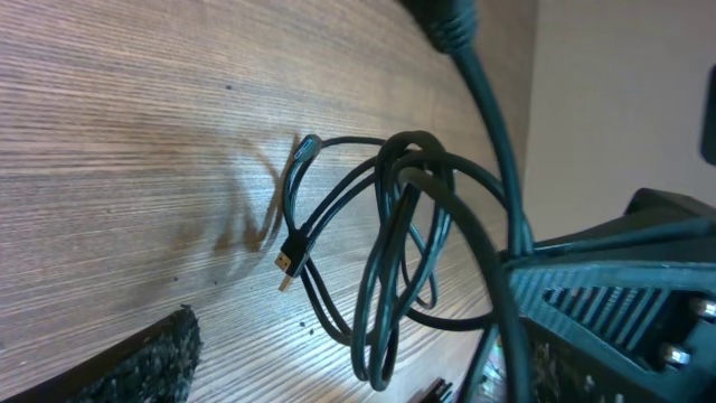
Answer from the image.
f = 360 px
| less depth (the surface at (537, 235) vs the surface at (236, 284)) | surface at (236, 284) |
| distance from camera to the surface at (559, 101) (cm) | 78.6 |
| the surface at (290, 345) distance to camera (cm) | 30.7 |
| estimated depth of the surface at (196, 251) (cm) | 23.3 |
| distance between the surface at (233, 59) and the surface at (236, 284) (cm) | 15.5 |
